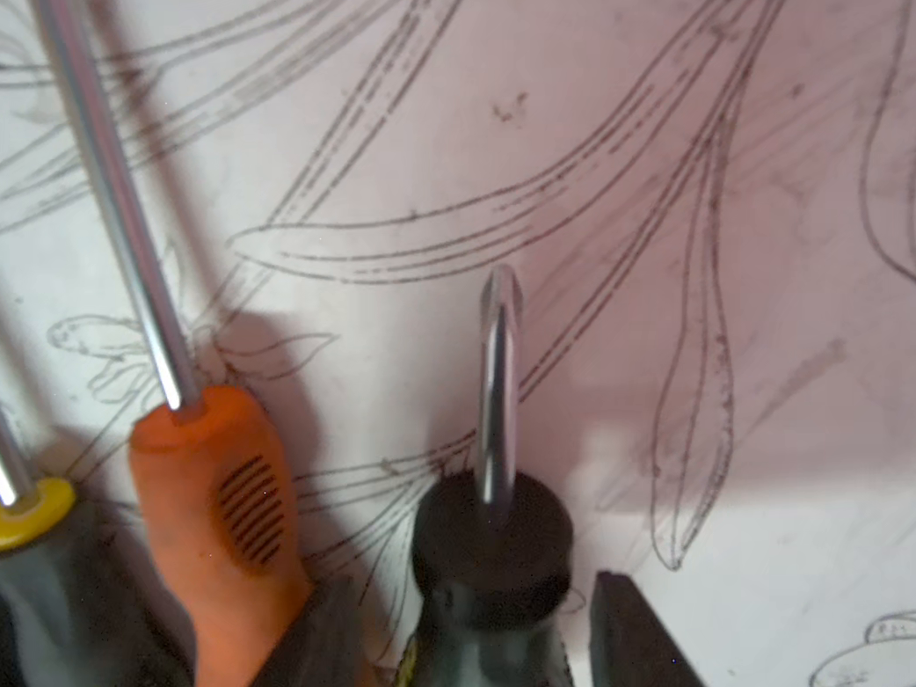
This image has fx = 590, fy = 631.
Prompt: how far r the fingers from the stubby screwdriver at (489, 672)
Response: 0.008 m.

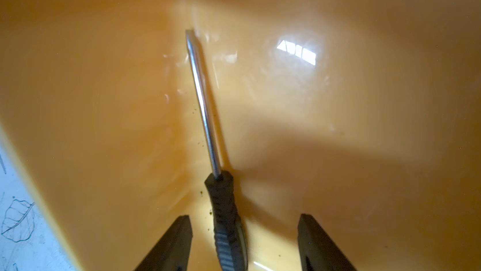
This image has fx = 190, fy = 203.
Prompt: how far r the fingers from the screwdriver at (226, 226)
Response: 0.020 m.

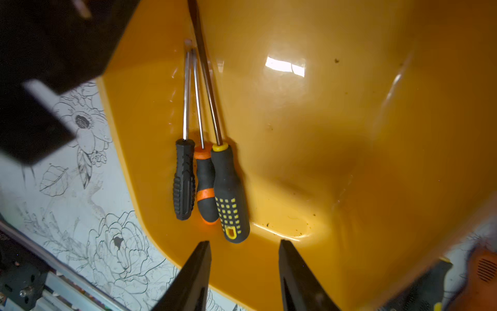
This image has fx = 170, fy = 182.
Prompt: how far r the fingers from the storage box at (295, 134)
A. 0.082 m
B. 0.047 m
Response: A.

